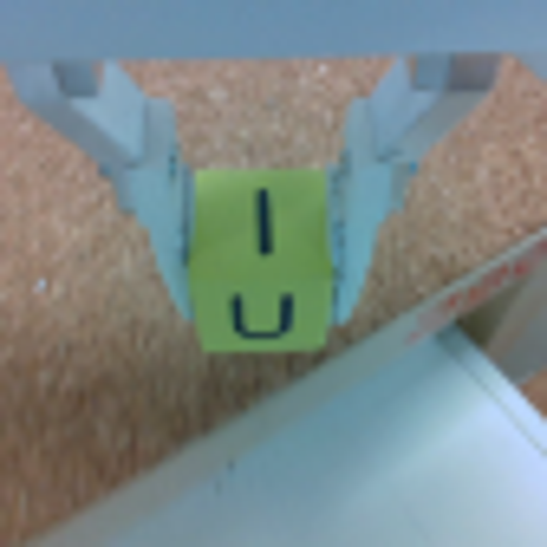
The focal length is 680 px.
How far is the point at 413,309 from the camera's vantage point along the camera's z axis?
0.823 feet

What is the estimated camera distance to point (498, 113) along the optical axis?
0.996 feet

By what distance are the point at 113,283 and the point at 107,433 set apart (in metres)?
0.057

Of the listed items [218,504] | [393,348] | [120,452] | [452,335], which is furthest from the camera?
[452,335]

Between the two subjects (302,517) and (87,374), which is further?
(302,517)

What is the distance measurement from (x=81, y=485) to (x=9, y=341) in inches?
2.28

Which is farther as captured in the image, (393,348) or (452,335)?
(452,335)

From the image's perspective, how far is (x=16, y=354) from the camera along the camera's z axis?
234 mm

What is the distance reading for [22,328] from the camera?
0.786 ft

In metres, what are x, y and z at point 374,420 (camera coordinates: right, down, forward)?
(0.046, 0.071, 0.336)

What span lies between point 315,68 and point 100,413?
0.609 ft

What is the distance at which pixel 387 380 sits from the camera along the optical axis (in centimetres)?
35.0

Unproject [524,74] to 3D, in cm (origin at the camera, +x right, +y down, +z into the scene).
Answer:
(11.2, -9.2, 31.7)

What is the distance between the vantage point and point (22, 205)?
268 mm

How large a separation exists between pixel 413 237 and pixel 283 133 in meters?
0.075

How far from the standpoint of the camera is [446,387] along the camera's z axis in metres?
0.354

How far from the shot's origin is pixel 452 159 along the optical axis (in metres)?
0.288

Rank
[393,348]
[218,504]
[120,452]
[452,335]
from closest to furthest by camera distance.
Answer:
[120,452] < [393,348] < [218,504] < [452,335]

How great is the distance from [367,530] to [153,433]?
13.4cm

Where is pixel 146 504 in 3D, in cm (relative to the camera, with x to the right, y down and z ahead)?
(-4.6, 7.9, 23.7)

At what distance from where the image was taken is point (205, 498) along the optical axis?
0.314 meters

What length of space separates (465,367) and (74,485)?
225mm

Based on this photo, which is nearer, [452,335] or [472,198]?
[472,198]
